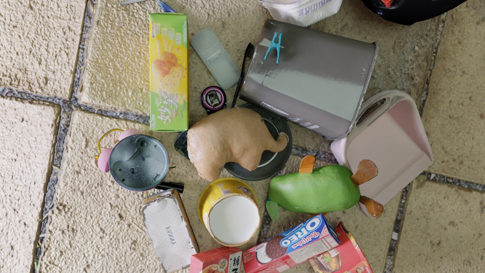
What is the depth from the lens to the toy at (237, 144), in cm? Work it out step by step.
Edge pixels: (189, 160), (286, 134)
Physical size parallel to the image plane: about 21.0 cm
Size in the image = sqrt((286 - 189)^2 + (160 - 134)^2) = 100 px
Focal length: about 350 px
Distance from the camera = focal length * physical size / size in the image = 350 * 21.0 / 100 = 73.5 cm
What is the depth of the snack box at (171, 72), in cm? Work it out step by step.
Edge pixels: (168, 12), (169, 131)
Physical size parallel to the image plane: about 23.4 cm
Size in the image = sqrt((169 - 168)^2 + (131 - 12)^2) = 119 px
Distance from the camera = focal length * physical size / size in the image = 350 * 23.4 / 119 = 68.8 cm
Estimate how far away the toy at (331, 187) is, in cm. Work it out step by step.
Edge pixels: (266, 208), (382, 205)
Physical size parallel to the image plane: about 24.8 cm
Size in the image = sqrt((382 - 266)^2 + (208 - 205)^2) = 116 px
Distance from the camera = focal length * physical size / size in the image = 350 * 24.8 / 116 = 74.8 cm
